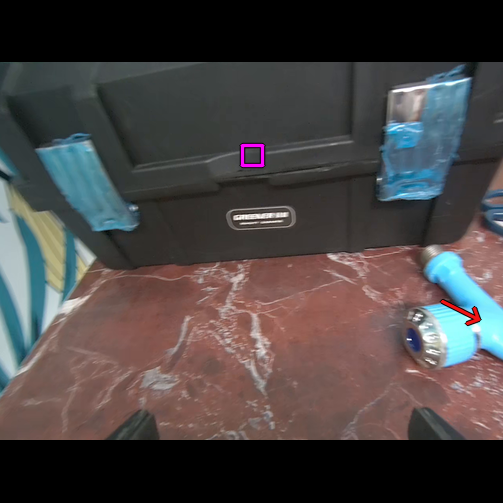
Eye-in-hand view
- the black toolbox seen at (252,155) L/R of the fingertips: Left
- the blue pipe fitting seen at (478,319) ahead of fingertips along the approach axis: 8.0 centimeters
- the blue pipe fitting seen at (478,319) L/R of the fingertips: Right
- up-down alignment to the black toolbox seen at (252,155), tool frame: 7.0 centimeters up
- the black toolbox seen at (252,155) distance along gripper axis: 14.6 centimeters
